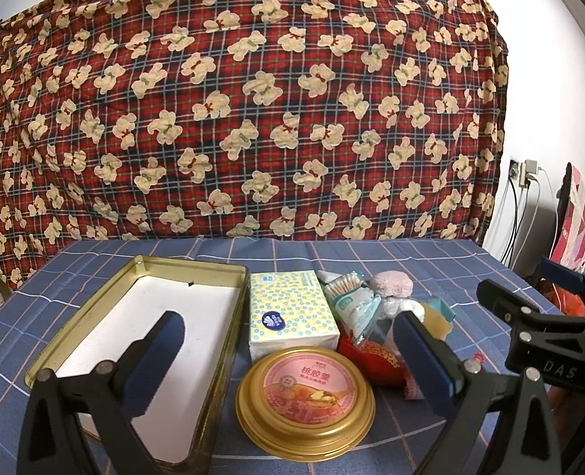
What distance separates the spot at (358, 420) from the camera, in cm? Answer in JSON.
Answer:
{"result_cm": 15.2}
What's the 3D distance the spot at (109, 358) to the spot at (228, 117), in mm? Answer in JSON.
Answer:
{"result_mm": 448}
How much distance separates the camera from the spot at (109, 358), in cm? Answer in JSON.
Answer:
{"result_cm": 21.0}
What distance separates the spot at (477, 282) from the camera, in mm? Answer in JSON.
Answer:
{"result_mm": 437}
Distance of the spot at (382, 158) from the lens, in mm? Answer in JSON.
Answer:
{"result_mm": 552}
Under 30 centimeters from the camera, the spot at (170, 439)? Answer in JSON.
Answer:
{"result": true}
